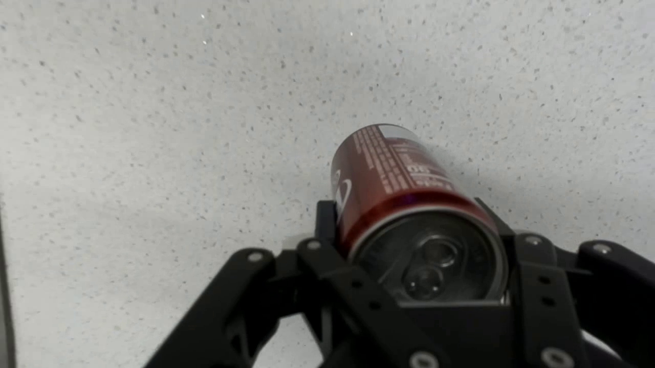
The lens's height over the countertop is 247mm.
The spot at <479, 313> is 174mm above the countertop.
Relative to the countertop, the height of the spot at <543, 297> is 176mm.
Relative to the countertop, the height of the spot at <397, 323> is 185mm.
